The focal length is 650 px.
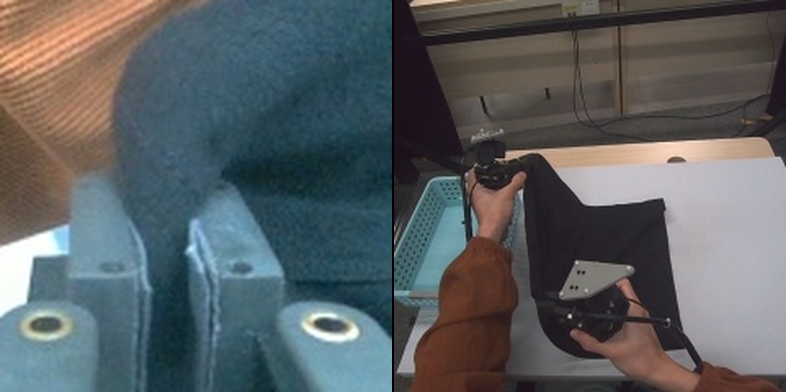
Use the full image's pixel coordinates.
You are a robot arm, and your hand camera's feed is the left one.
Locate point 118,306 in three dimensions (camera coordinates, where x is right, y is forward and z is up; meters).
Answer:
(-0.010, 0.079, -0.013)

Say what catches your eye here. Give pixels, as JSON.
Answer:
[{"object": "black cloth", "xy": [384, 79]}]

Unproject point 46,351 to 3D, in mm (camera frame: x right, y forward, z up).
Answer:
(-16, 66, -16)

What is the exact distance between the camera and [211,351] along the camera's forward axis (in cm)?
8.2

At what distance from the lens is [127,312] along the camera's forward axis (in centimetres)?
7.9

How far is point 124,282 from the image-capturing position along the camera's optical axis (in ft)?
0.26

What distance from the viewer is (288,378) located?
0.07 metres

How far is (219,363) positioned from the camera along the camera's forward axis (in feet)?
0.27

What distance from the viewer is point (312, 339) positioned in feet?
0.24

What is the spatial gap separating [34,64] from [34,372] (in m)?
0.08

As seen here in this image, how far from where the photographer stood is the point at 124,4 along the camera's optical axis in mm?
140

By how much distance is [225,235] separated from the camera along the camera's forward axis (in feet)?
0.29
